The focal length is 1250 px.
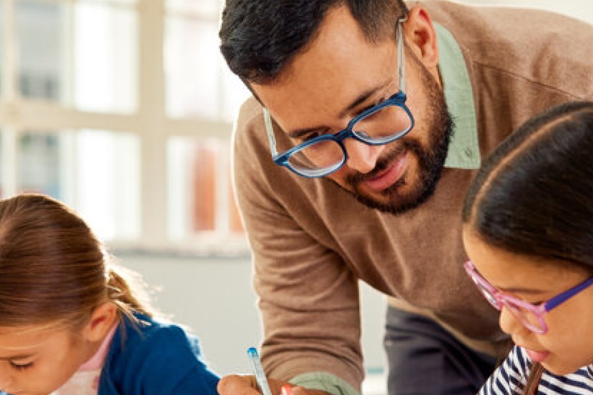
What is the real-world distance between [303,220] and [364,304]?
317cm

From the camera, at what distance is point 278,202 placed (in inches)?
72.0

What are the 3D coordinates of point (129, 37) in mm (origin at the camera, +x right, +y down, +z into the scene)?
(-663, -634, 5004)

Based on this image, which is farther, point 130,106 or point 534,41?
point 130,106

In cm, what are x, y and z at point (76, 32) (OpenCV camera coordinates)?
(-85, -64, 487)

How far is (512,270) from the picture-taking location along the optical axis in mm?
1094

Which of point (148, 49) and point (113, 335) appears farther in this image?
point (148, 49)

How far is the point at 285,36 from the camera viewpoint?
56.0 inches

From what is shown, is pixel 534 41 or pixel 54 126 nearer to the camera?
pixel 534 41

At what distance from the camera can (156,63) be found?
496cm

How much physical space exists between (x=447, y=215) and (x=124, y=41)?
11.4 ft

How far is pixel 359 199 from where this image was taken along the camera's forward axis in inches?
64.3

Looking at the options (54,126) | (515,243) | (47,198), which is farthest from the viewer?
(54,126)

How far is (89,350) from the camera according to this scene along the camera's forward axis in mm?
1676

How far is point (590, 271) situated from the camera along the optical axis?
1.07m

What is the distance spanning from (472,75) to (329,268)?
1.23 ft

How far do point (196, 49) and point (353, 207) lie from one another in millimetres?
3568

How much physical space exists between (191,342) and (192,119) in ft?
11.1

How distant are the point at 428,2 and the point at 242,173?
1.20 feet

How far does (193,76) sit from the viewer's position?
5246 mm

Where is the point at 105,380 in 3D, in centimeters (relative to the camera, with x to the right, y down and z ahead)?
(-25, 24, 167)

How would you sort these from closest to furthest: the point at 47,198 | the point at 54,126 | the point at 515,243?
the point at 515,243, the point at 47,198, the point at 54,126

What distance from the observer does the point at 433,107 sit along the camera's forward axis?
1576mm
